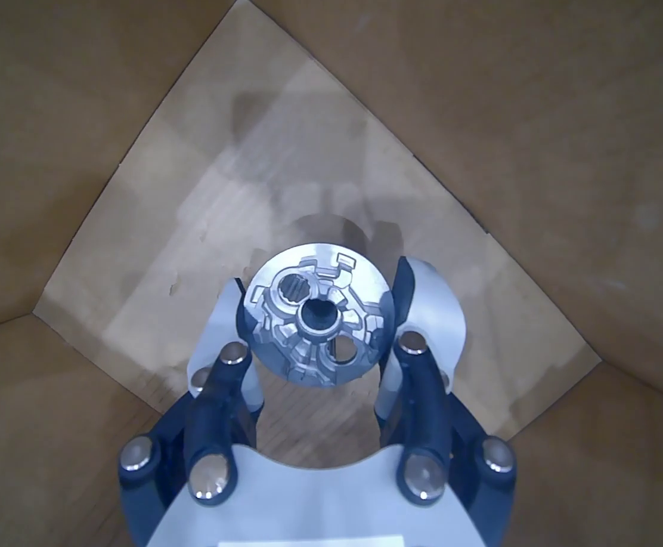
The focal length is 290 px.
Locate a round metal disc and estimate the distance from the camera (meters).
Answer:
[318,315], 0.104 meters

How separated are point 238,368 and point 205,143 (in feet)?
0.395

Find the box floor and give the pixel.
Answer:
[315, 147]

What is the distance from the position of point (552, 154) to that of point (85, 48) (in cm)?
15.3

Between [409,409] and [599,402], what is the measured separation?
0.166 metres

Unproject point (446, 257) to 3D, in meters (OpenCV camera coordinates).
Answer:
(0.064, -0.007, 0.161)

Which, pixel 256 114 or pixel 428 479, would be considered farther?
pixel 256 114

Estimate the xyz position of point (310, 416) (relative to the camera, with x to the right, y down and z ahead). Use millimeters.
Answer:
(-13, 90, 183)

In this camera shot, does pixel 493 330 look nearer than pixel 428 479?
No

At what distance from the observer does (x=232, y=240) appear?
159 mm

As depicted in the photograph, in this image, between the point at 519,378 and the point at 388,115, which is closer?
the point at 388,115

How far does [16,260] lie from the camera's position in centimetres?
13.4

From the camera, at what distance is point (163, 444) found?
7.2 centimetres

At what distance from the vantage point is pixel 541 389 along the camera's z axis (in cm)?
17.9

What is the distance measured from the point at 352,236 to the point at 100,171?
0.437 ft

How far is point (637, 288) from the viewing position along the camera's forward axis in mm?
90

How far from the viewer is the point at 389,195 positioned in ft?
0.502

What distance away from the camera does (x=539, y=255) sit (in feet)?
0.429

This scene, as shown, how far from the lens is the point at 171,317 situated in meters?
0.170
